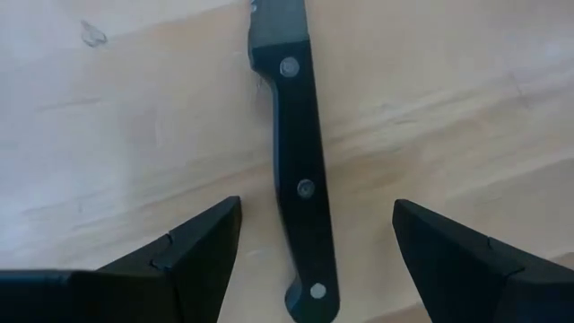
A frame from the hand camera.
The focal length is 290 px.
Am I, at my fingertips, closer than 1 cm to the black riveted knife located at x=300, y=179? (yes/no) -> no
